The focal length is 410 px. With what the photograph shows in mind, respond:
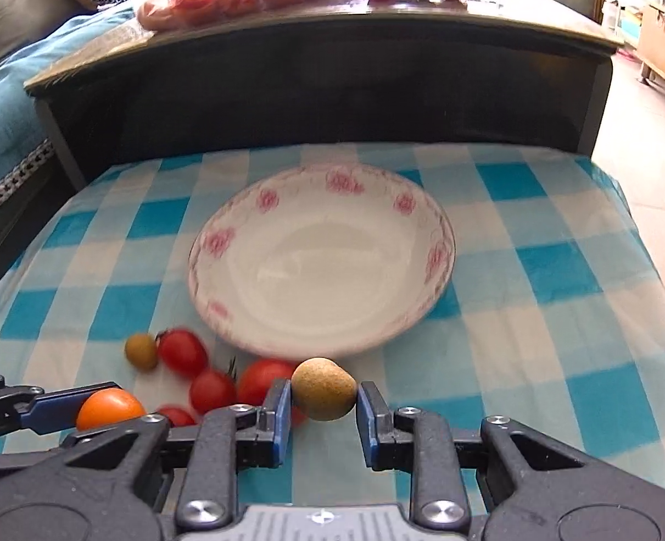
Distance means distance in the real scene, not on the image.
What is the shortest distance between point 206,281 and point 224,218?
6.1 cm

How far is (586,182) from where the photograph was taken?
32.9cm

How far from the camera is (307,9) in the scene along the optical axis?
31.6 cm

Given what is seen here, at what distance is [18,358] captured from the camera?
264mm

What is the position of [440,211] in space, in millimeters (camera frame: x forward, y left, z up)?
(280, -76, 42)

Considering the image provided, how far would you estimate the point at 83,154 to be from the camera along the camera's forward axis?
1.472ft

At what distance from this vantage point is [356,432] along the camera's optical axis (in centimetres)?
21.7

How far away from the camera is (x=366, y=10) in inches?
11.61

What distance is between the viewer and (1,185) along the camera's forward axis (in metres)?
0.38

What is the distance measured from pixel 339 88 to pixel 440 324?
242 mm

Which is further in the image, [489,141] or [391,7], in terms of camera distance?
[489,141]

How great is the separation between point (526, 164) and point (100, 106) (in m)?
0.47

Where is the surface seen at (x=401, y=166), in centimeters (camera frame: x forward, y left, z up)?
(37.6, -6.6, 9.9)

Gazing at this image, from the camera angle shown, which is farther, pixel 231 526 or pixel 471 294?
pixel 471 294

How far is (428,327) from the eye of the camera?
25.8cm

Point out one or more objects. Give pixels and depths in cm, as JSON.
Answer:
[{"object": "brown kiwi", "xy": [324, 389], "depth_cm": 13.1}, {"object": "plate", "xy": [263, 298], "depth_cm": 28.1}, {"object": "dark wooden table", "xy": [318, 56], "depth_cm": 33.9}, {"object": "small yellow-green fruit", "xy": [141, 352], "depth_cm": 24.8}]

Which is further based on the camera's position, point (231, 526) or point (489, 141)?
point (489, 141)

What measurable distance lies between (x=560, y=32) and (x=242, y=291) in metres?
0.34
